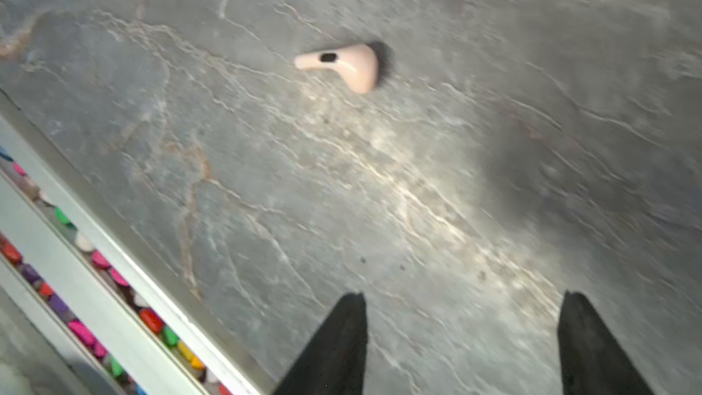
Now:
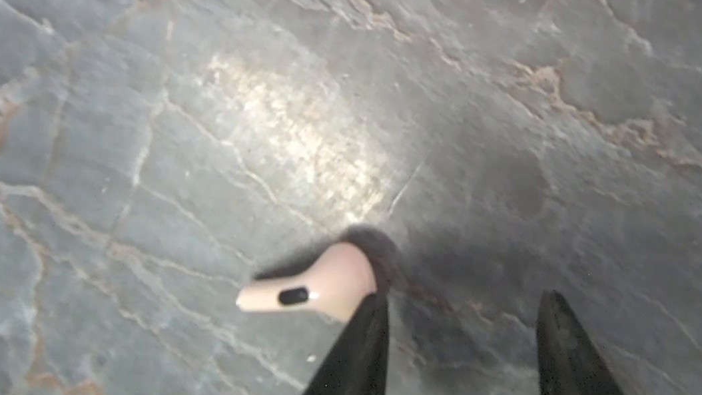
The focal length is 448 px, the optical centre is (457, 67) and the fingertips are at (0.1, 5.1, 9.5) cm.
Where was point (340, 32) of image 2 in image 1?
out of view
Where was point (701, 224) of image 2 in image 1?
[565, 12]
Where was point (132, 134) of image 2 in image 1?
out of view
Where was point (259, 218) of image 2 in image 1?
[292, 32]
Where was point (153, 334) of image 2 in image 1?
[232, 112]
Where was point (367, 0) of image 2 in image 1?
out of view
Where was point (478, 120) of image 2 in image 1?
out of view
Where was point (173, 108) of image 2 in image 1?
out of view
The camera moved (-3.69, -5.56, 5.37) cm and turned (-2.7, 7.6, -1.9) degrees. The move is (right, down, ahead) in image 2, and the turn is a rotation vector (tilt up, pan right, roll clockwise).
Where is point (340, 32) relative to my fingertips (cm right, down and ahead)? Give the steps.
Same point in image 1: out of view, so can't triangulate
Depth by eye ≈ 10.2 cm
Right of the camera = (x - centre x) × depth / focal length = (340 - 457) × 10.2 / 448 = -2.7 cm
Down from the camera = (y - centre y) × depth / focal length = (32 - 67) × 10.2 / 448 = -0.8 cm
Offset = (right, down, depth) - fingertips = (-2.7, -0.8, 10.2) - (0.1, 5.1, 9.5) = (-2.8, -5.9, 0.7) cm
Between the fingers? no
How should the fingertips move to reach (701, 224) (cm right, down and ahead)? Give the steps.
Same point in image 1: (565, 12)
Lens distortion: small
Without the rotation = (565, 12) rotated by (2.7, -7.6, 1.9) degrees = (506, -5)
Shift in y = -5 - 224 = -229 px
Pixels from centre = -5 - 67 = -72 px
Depth = (focal length × move down - pixels from centre × move ahead) / shift = (448 × (-5.56) - (-72) × 5.37) / (-229) = (-2490.88 - (-386.64)) / (-229) = -2104.24 / (-229) = 9.2 cm
Right of the camera ≈ 5.0 cm
Down from the camera ≈ 3.0 cm
Offset = (right, down, depth) - fingertips = (5.0, 3.0, 9.2) - (0.1, 5.1, 9.5) = (4.9, -2.1, -0.3) cm
Between the fingers? no
